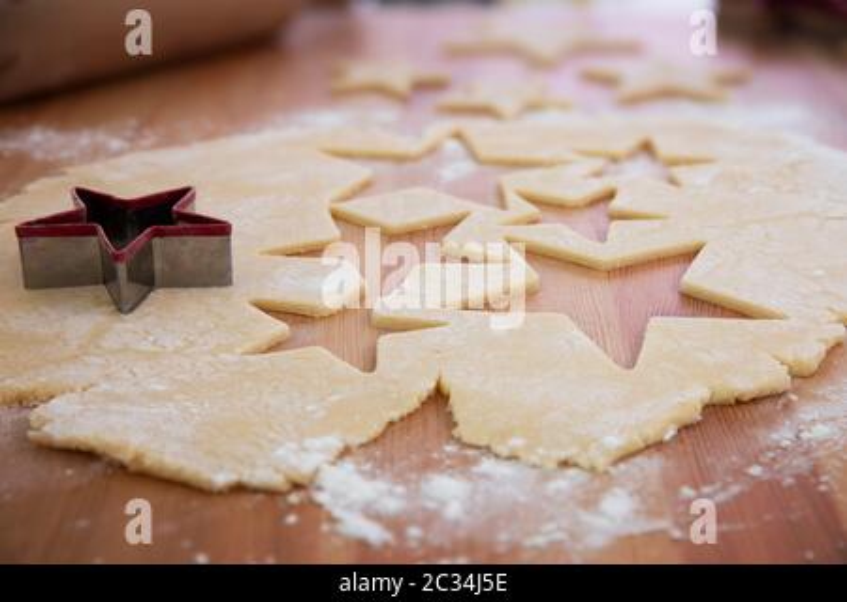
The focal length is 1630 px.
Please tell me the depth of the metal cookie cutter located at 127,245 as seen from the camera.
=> 0.588 m
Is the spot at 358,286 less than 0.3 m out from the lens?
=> no
